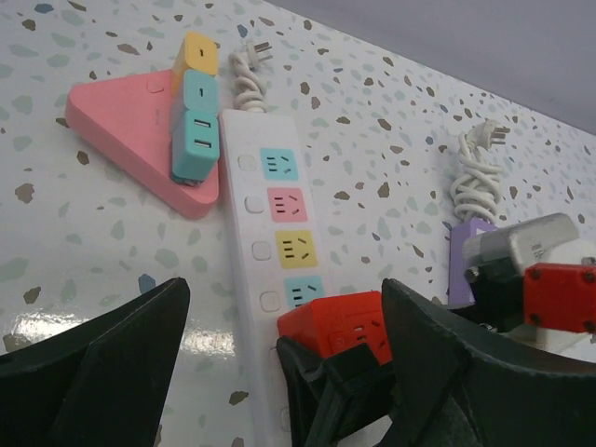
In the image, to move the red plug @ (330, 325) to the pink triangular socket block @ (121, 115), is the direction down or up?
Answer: up
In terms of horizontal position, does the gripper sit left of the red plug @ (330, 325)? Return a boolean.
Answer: true
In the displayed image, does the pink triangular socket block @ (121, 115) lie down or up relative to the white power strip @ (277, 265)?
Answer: up
